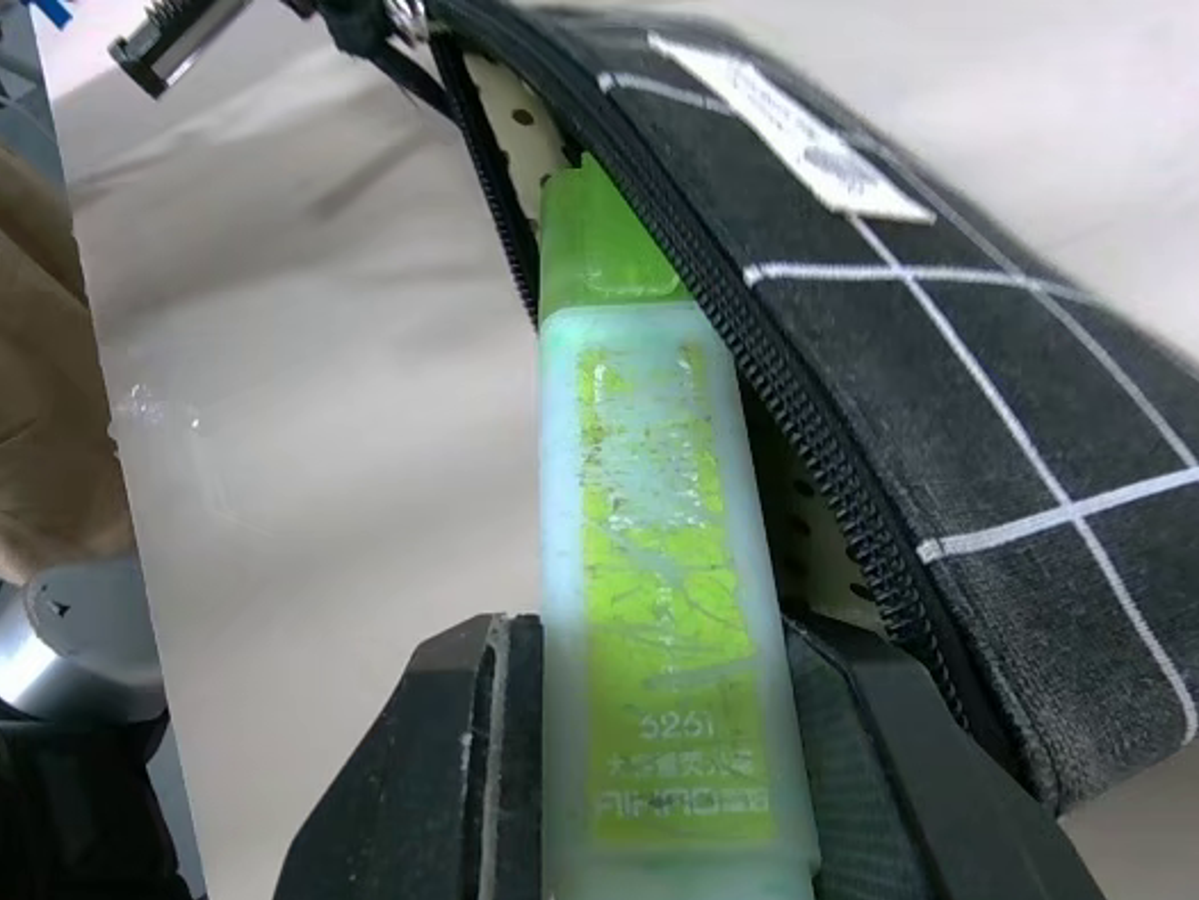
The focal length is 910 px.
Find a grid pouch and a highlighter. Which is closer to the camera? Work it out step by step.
Grid pouch: at (974, 434), depth ≈ 11.5 cm
Highlighter: at (653, 547), depth ≈ 9.4 cm
Comparison: 9.4 < 11.5
Closer: highlighter
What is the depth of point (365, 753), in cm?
7.1
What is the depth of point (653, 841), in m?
0.08
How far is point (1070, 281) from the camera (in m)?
0.19
